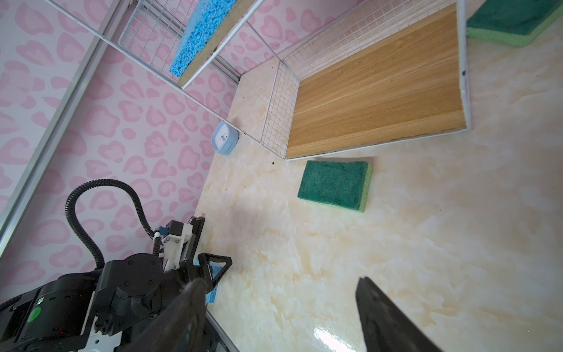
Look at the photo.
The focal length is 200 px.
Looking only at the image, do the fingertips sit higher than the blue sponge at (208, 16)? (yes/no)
no
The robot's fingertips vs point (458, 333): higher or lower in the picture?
higher
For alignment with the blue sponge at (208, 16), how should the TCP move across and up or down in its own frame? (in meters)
0.068 to the left, then 0.130 up
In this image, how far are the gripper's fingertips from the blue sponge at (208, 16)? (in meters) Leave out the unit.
0.218
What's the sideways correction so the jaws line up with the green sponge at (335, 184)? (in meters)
0.087 to the right
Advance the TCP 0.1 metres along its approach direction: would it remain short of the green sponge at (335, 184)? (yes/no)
yes
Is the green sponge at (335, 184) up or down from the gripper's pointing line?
down
